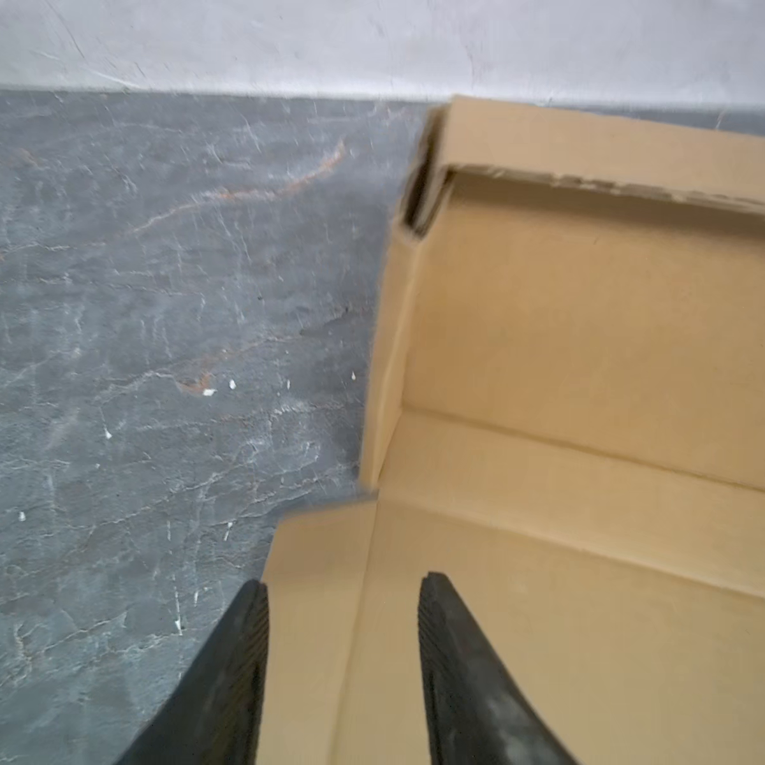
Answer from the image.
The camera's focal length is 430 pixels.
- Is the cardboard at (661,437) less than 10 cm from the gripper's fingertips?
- No
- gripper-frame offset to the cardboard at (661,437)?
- 15.7 cm right, 3.6 cm down, 10.9 cm forward
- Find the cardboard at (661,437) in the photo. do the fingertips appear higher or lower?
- Lower
